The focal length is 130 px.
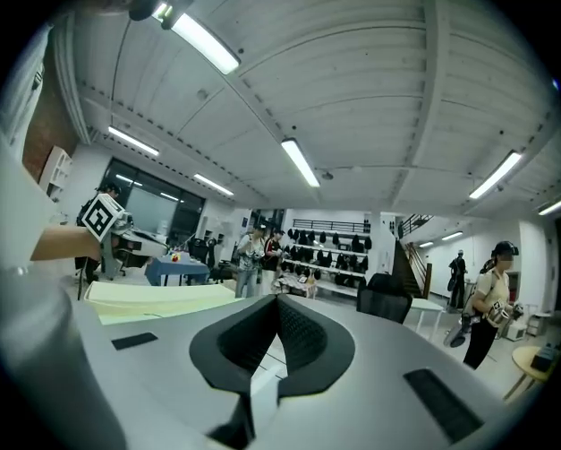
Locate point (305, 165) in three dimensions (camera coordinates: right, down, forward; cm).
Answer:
(38.5, -91.6, 196.8)

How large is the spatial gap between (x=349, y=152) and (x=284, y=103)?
1254 mm

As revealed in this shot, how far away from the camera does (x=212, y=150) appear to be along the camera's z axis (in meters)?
2.465

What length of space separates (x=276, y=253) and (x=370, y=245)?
193.2 cm

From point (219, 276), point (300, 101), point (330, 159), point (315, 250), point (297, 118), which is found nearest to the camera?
point (300, 101)

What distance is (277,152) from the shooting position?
2.327 metres

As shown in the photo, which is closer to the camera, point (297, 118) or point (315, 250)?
point (297, 118)

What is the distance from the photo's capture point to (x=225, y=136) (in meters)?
2.069

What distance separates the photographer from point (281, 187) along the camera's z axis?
12.075 feet

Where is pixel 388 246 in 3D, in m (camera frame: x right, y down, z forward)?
(3.942, 0.753, 4.140)

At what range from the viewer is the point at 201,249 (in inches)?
106.08

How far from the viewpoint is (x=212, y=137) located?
2093 mm

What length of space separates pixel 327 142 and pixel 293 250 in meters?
2.428

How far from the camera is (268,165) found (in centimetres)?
275.3

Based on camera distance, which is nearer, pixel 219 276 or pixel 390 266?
pixel 219 276

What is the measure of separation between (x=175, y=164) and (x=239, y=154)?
225.3cm

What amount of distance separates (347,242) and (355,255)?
1.290 feet

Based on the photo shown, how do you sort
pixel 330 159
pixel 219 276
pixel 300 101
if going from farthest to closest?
pixel 219 276, pixel 330 159, pixel 300 101

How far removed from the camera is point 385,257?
13.587 ft

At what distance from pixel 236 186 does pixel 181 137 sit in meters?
2.036

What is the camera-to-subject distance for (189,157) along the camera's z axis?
245.9 centimetres

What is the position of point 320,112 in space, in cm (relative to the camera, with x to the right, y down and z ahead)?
(50.4, -140.6, 137.9)
